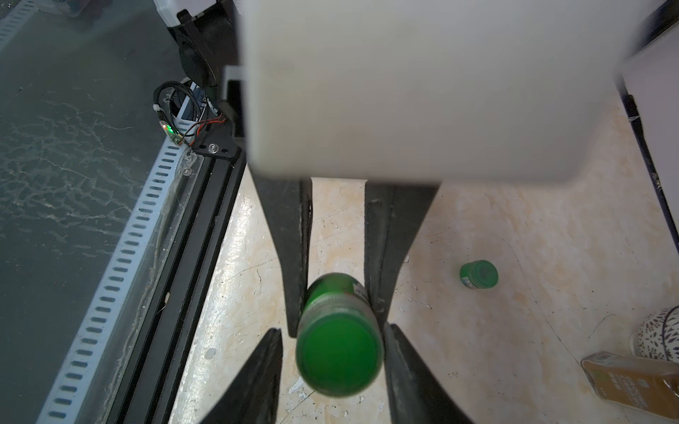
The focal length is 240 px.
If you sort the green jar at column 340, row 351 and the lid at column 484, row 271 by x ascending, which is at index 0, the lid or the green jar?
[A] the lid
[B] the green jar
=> B
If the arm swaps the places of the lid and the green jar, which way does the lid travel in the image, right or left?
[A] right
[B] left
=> B
